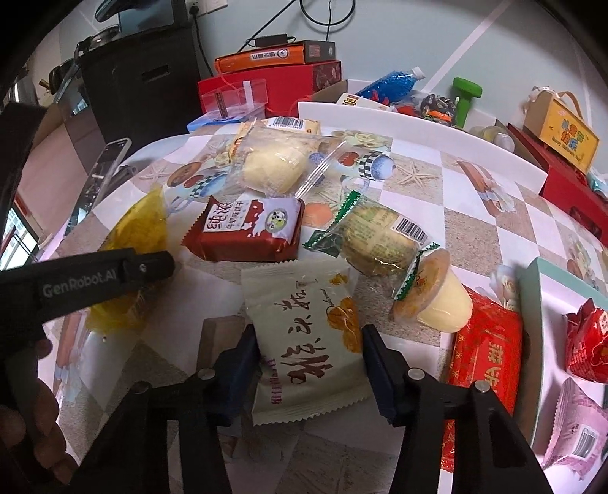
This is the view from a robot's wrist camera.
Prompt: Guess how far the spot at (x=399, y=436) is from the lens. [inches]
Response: Roughly 3.6 in.

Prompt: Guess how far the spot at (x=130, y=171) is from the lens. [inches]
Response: Roughly 10.4 in.

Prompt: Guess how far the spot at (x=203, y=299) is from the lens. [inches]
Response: Roughly 5.6 in.

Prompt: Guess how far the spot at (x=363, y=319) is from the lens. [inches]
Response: Roughly 5.2 in.

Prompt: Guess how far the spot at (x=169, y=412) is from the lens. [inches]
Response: Roughly 2.4 in.

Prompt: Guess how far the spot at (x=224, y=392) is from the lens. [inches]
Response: Roughly 2.8 in.

